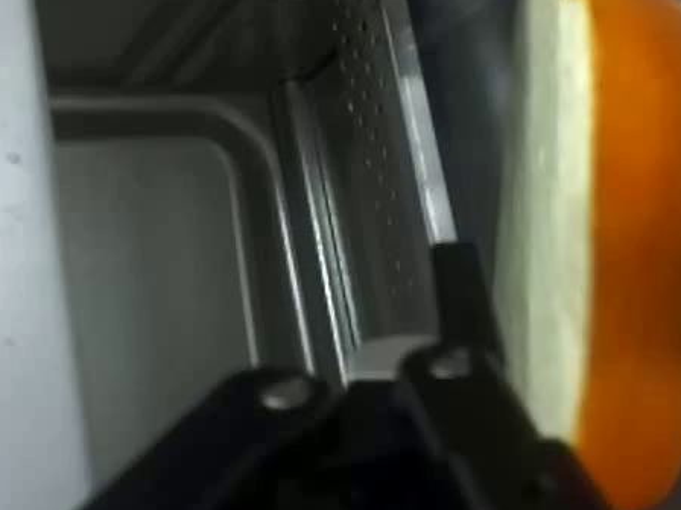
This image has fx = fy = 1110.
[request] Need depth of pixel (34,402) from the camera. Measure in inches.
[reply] 6.8 in
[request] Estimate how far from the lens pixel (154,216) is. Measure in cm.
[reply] 41.8 cm
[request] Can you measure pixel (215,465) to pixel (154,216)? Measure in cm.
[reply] 31.5 cm
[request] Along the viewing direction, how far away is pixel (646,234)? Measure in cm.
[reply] 15.9 cm
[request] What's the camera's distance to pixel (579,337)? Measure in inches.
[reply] 6.4 in
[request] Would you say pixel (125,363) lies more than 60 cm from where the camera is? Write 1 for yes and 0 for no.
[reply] 0
